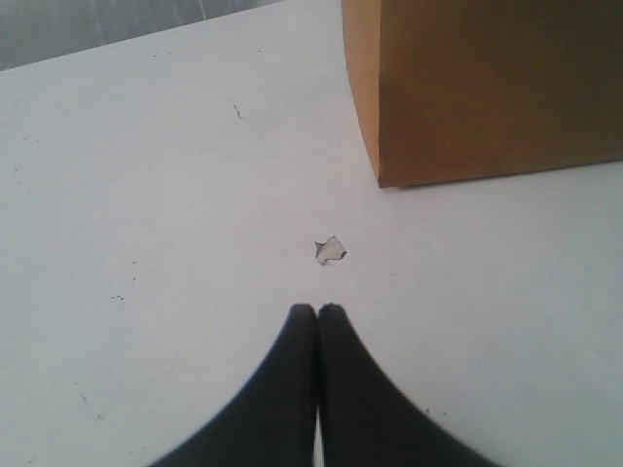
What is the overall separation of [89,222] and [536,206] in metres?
0.353

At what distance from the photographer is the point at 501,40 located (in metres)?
0.275

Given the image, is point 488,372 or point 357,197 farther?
point 357,197

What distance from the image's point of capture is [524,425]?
233mm

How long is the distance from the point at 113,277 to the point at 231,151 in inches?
6.48

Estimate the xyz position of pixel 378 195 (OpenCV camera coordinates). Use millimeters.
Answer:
(54, -13, 377)

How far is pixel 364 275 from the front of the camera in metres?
0.318

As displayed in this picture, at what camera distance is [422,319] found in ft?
0.938

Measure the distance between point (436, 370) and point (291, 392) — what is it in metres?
0.204

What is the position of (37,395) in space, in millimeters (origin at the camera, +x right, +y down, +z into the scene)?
(-161, 108, 286)

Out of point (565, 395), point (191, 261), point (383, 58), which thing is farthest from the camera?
point (191, 261)

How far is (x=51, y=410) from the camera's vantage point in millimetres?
277

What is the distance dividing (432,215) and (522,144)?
7.8 cm

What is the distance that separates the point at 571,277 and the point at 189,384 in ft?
0.775

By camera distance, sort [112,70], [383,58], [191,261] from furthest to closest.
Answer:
[112,70]
[191,261]
[383,58]

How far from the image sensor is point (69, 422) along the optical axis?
270 mm

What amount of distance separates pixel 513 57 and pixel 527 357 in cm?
17.0

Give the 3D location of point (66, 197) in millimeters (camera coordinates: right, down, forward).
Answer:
(-221, -14, 440)

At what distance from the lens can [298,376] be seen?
3.27 inches

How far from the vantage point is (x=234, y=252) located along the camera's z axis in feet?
1.158

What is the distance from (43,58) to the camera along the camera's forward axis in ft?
2.441

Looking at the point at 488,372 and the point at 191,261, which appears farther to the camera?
the point at 191,261

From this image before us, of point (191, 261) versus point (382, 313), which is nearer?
point (382, 313)
